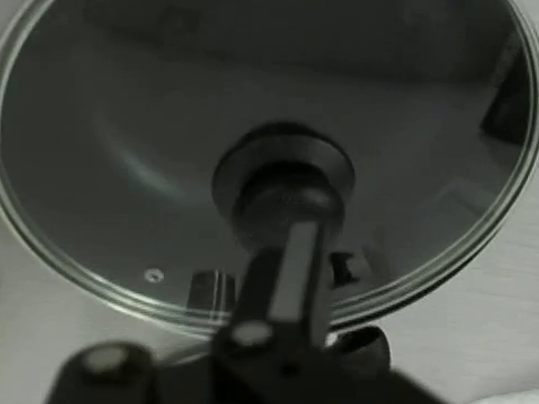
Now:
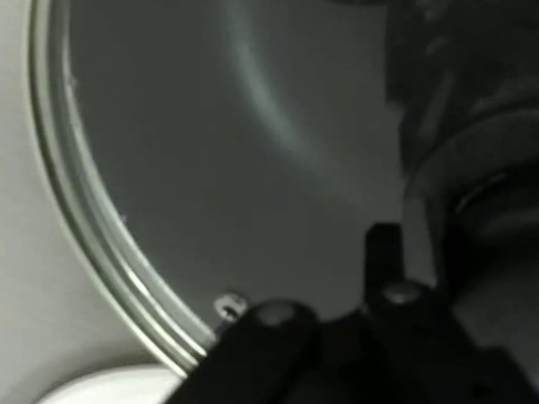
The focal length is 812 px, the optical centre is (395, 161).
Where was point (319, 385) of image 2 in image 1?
on the gripper
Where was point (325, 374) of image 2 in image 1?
on the gripper
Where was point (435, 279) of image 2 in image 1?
on the gripper
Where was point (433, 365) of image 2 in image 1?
on the gripper
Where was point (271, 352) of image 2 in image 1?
on the gripper
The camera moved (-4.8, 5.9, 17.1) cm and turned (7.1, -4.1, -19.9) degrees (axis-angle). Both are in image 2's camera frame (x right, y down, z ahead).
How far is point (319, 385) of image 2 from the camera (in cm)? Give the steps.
In image 1: it moves with the camera, so can't triangulate
Estimated depth: about 11.6 cm
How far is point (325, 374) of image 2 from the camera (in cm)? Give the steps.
In image 1: it moves with the camera, so can't triangulate
Estimated depth: about 11.7 cm
